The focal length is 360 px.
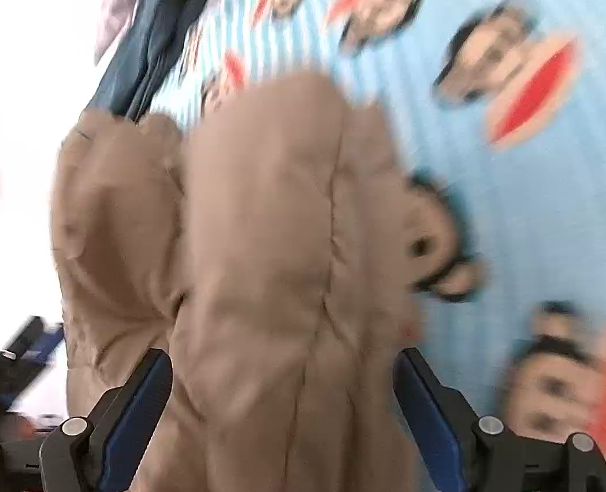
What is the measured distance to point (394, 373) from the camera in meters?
0.105

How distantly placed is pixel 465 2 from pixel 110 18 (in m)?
0.833

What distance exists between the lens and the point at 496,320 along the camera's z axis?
9.4 cm

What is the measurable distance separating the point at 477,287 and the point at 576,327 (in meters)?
0.035

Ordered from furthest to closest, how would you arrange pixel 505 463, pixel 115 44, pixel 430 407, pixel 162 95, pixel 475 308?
1. pixel 115 44
2. pixel 162 95
3. pixel 475 308
4. pixel 430 407
5. pixel 505 463

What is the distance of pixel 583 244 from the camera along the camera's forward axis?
0.076 m

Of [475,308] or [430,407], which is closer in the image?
[430,407]

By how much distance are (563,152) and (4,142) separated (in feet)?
5.951

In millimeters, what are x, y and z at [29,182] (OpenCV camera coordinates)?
(-1197, -299, 1216)

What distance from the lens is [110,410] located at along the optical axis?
72mm

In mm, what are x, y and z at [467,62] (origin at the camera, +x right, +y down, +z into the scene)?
(61, -67, 108)

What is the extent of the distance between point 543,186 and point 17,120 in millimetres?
1852

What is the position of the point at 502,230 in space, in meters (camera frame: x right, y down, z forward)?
(0.060, -0.005, 0.095)

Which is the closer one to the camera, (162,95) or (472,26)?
(472,26)

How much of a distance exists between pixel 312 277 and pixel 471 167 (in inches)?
2.49

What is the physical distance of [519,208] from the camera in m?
0.092

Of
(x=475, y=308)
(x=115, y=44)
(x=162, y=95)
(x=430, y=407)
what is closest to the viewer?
(x=430, y=407)

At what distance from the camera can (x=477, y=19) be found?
0.104 metres

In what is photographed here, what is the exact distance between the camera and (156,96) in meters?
0.399

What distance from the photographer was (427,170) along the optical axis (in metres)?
0.118

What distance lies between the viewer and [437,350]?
0.108 meters

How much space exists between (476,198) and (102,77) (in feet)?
2.259
